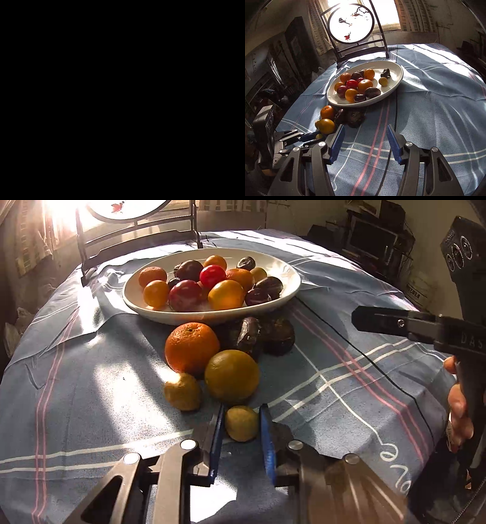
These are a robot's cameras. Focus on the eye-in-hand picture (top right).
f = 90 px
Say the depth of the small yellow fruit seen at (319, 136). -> 0.185m
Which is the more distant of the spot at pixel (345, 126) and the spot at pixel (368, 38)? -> the spot at pixel (368, 38)
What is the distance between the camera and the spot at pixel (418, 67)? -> 0.302m
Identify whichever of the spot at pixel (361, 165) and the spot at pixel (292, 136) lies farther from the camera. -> the spot at pixel (292, 136)
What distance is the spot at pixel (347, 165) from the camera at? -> 0.132m
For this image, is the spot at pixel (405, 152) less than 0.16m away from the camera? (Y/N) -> Y
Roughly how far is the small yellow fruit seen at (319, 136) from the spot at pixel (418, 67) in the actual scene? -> 0.398m
